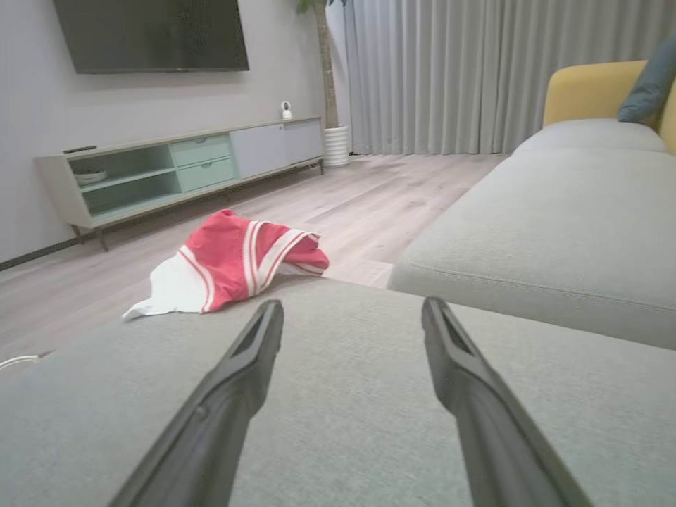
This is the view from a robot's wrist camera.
Give the pixel coordinates of the dark screen.
(151, 32)

I'd like the distance from the camera to the point at (306, 112). Use cm. Round it.
365 cm.

Estimate the camera's range to the low cabinet at (177, 170). Use cm. Round it.
219 cm.

